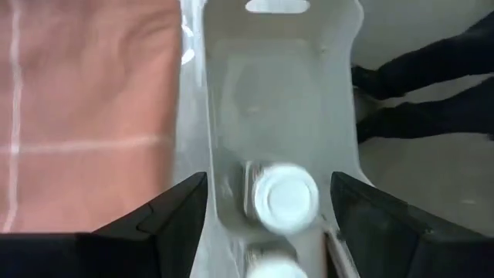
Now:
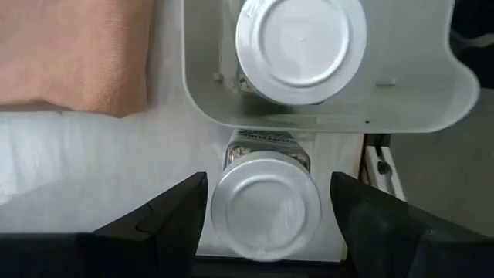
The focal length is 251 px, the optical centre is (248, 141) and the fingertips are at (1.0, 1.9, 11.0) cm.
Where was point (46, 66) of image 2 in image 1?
[91, 203]
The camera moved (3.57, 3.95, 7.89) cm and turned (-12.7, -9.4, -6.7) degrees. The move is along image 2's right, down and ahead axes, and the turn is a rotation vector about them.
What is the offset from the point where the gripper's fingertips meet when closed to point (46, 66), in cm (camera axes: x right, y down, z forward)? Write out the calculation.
In image 1: (91, 203)
Lens distortion: small
With the camera's turn undone = (91, 203) rotated by (12.7, 9.4, 6.7) degrees = (144, 129)
Disparity in x = 144 - 46 = 98 px
Pixels from centre = 144 - 248 = -104 px
Depth = (focal length × move right - pixels from centre × move ahead) / disparity = (251 × 3.57 - (-104) × 7.89) / 98 = (896.07 - (-820.56)) / 98 = 1716.63 / 98 = 17.5 cm
Right of the camera ≈ -14.3 cm
Down from the camera ≈ -5.4 cm
Offset = (right, down, depth) - fingertips = (-14.3, -5.4, 17.5) - (1.0, 1.9, 11.0) = (-15.3, -7.3, 6.5) cm
Between the fingers? no
